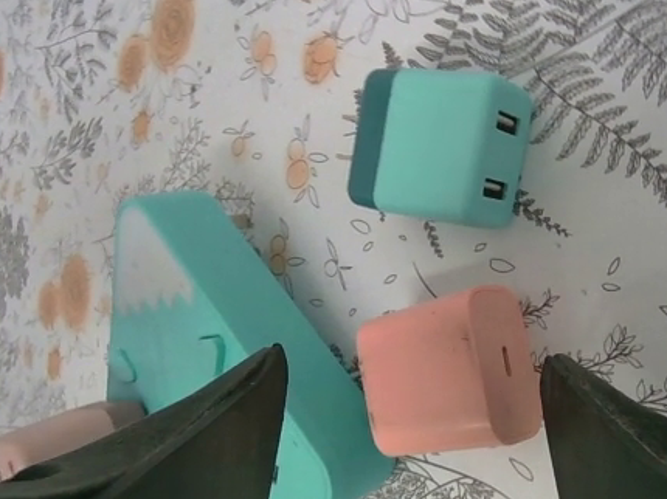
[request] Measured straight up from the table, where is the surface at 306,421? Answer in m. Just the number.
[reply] 0.033
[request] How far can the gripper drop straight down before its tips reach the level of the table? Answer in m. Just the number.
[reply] 0.040
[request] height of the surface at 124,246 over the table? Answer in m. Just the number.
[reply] 0.048
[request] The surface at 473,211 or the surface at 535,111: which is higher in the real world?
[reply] surface at 473,211
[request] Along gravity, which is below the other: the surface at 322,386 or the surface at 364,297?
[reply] surface at 364,297
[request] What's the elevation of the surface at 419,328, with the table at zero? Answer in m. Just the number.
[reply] 0.027
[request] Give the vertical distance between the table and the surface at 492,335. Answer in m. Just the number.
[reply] 0.019
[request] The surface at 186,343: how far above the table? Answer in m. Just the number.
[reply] 0.042
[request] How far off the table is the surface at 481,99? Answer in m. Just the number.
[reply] 0.025
